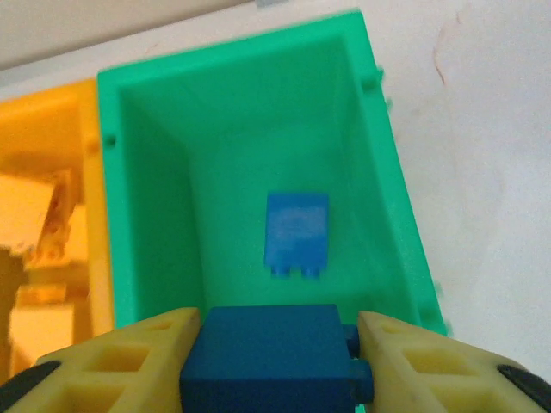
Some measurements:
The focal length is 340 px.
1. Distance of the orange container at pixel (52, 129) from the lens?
17.2 cm.
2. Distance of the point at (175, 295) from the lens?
16.4 cm.
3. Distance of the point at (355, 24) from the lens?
13.9 cm.
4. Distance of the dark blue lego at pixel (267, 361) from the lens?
7.3 cm.
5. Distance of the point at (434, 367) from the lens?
7.3 cm.
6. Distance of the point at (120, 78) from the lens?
14.9 cm.
